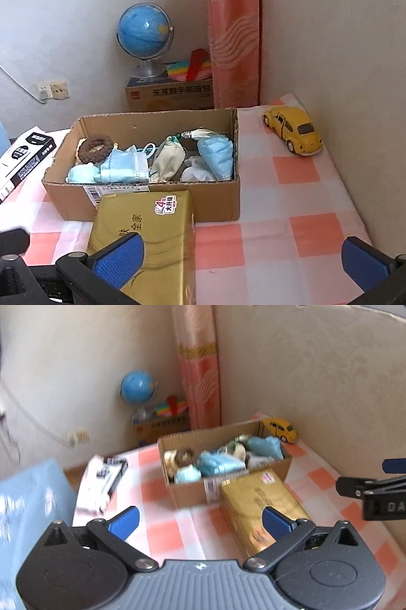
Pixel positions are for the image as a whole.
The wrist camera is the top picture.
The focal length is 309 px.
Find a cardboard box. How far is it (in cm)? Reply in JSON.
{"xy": [213, 197], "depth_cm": 31.0}
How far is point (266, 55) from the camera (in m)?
0.819
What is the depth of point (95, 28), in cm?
108.8
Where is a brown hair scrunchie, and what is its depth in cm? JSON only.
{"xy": [95, 148], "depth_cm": 35.7}
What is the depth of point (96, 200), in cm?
30.9
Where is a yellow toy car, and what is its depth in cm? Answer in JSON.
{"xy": [293, 135], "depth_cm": 42.8}
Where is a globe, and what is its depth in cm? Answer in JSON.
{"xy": [145, 37], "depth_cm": 97.5}
